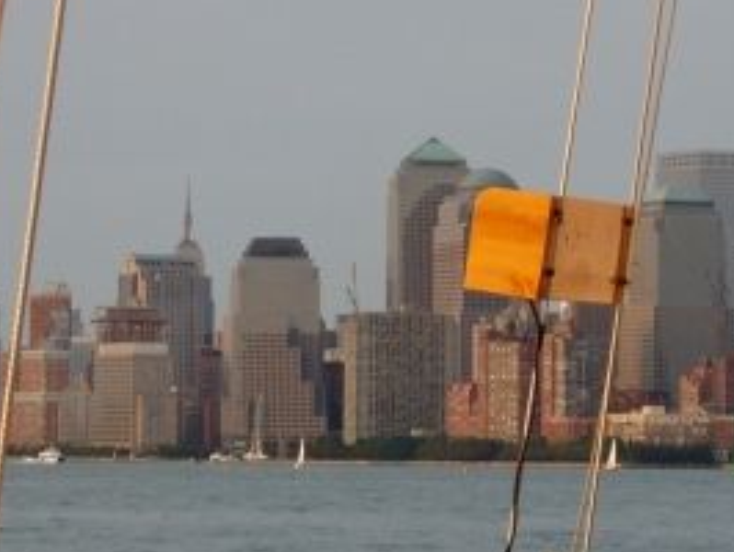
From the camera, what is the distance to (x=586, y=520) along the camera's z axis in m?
12.4

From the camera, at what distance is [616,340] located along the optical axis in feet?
41.6

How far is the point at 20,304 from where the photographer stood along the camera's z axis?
870 centimetres

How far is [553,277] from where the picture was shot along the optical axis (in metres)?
11.3
